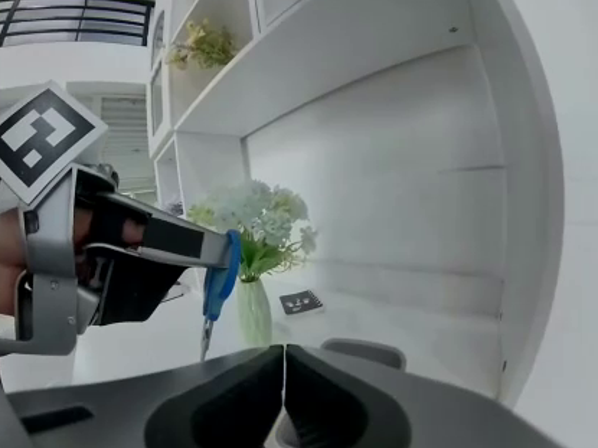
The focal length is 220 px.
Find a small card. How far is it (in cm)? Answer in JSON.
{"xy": [301, 301], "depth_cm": 48.3}
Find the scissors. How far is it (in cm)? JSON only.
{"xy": [216, 281], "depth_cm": 16.4}
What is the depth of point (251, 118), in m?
0.58
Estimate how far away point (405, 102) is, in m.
0.36
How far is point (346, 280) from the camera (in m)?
0.53
